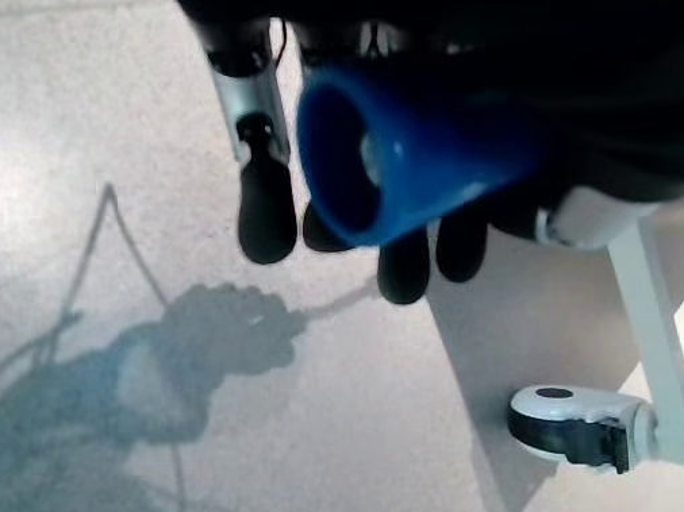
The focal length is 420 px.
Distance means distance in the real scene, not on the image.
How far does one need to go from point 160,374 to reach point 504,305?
0.38m

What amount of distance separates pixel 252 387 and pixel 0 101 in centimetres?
25.8

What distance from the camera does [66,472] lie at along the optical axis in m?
0.29

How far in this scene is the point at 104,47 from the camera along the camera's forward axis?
0.35 meters

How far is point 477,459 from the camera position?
1.427 feet

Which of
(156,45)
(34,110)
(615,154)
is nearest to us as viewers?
(615,154)

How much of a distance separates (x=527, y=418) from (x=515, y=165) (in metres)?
0.42

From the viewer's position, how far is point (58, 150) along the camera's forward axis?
1.069ft

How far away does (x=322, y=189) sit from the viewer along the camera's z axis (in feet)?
0.31

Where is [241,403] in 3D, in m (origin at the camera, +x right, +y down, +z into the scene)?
(-0.081, 0.119, 0.341)

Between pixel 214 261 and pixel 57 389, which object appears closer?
pixel 57 389

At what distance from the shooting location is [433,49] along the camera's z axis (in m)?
0.09

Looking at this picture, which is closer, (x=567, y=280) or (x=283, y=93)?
(x=283, y=93)

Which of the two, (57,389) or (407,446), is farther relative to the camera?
(407,446)

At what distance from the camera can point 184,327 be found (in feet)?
1.10

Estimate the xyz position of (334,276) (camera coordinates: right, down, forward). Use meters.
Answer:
(-0.007, 0.019, 0.398)

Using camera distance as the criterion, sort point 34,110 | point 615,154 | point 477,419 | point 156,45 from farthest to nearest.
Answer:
point 477,419 → point 156,45 → point 34,110 → point 615,154

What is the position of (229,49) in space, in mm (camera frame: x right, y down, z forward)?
(-24, -44, 101)

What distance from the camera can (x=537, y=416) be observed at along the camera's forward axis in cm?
41.2

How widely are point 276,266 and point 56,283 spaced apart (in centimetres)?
15.1

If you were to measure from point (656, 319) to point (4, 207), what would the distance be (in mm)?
490

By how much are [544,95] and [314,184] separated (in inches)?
1.92

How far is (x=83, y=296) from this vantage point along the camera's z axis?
31.3 cm
